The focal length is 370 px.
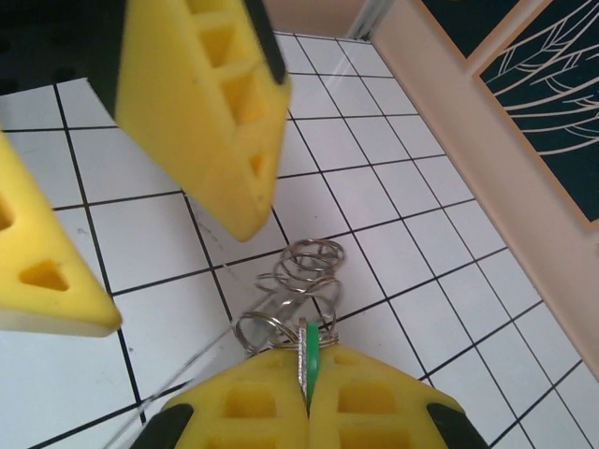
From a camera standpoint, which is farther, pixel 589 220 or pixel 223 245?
pixel 589 220

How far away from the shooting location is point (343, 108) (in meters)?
0.633

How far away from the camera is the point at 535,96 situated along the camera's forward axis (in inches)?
23.21

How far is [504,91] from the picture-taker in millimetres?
627

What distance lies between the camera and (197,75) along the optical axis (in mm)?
76

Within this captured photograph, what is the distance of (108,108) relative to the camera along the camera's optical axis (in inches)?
4.46

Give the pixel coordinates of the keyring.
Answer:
(297,281)

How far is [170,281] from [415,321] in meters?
0.301

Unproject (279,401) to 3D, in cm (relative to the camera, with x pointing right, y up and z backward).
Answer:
(-0.4, -3.1, -6.6)

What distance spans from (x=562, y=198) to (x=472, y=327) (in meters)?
0.270

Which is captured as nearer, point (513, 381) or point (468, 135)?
point (513, 381)

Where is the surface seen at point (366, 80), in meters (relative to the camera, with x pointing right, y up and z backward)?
(0.129, 0.283, -0.708)

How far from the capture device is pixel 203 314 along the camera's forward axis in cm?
36.5

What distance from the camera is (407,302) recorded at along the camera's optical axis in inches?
18.90

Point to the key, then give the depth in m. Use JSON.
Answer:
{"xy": [302, 350], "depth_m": 0.080}

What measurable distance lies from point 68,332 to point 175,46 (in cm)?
5.9

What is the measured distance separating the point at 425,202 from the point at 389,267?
0.161 m

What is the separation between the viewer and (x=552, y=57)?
1.847 feet

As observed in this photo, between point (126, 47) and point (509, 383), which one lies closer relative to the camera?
point (126, 47)
